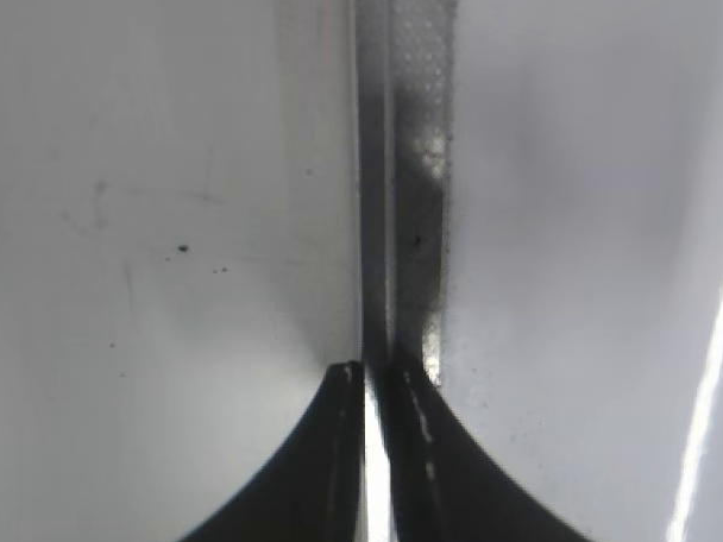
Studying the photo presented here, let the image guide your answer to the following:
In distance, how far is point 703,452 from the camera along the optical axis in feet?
0.451

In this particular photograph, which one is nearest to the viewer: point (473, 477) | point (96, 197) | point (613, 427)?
point (473, 477)

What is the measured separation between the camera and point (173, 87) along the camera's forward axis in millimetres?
101

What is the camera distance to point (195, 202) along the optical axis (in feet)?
0.362

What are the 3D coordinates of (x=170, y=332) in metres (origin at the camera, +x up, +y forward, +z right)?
(-0.013, 0.121, -0.039)

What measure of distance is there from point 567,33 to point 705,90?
28mm

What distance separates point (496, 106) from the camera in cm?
10.4

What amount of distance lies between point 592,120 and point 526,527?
0.237ft

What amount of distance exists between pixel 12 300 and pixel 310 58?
0.076 m

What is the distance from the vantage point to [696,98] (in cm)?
10.6

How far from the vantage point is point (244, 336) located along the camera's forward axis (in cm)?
12.2

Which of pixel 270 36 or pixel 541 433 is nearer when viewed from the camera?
pixel 270 36

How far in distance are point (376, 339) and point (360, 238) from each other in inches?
0.88

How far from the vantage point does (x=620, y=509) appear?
143mm

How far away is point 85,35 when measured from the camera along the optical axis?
9.6 cm

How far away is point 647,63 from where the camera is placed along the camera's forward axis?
0.103 metres

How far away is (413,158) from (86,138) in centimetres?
5.9

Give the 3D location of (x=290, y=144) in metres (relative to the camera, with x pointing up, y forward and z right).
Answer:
(0.023, 0.106, -0.013)

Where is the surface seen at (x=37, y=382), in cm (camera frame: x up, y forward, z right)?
(-2.4, 12.6, -6.9)

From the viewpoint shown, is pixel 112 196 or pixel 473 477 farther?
pixel 112 196

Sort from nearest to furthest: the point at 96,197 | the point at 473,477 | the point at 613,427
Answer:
the point at 473,477 < the point at 96,197 < the point at 613,427

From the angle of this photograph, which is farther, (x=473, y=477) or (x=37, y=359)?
(x=37, y=359)
